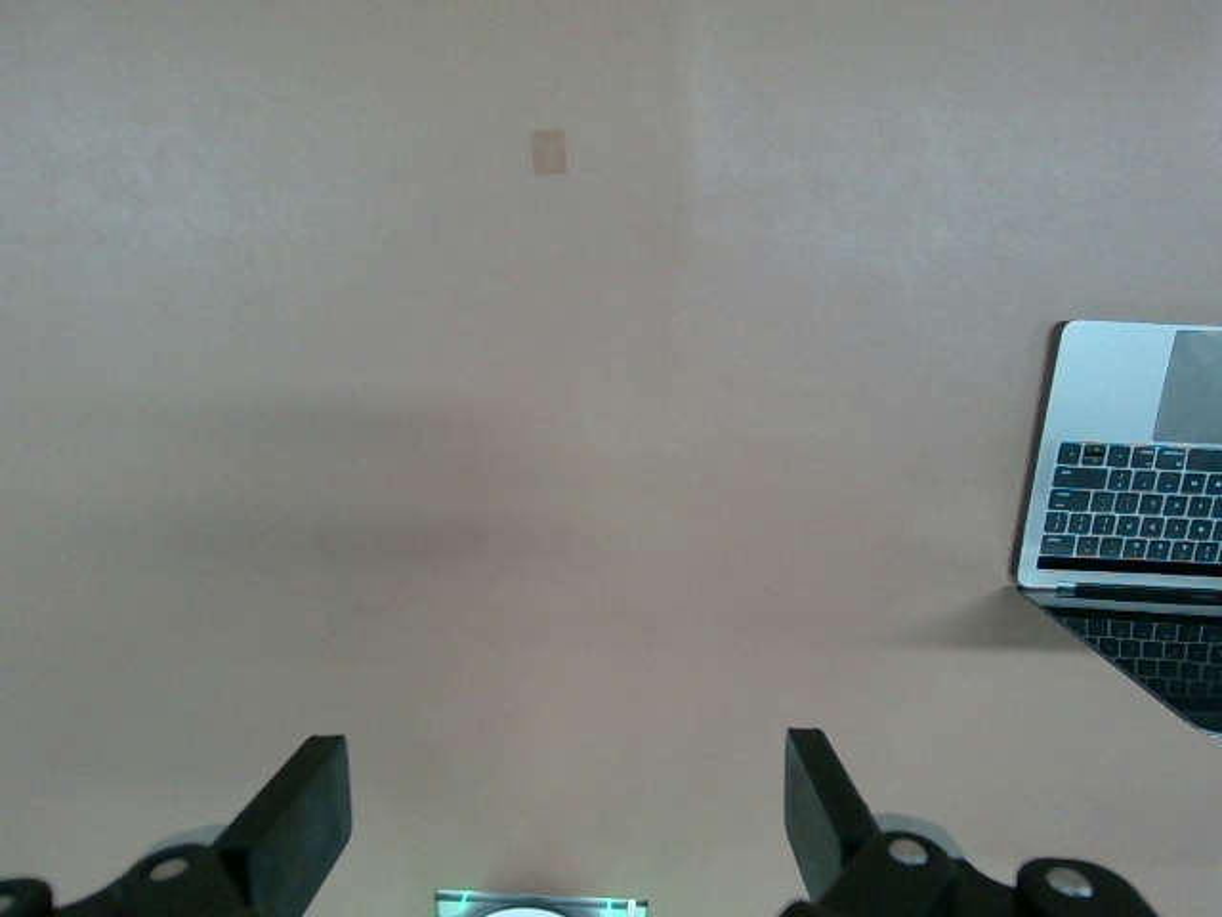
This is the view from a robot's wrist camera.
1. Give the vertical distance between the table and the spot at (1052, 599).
1.8 centimeters
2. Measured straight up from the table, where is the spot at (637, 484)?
0.0 centimeters
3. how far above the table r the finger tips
41.8 centimeters
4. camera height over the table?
56.3 centimeters
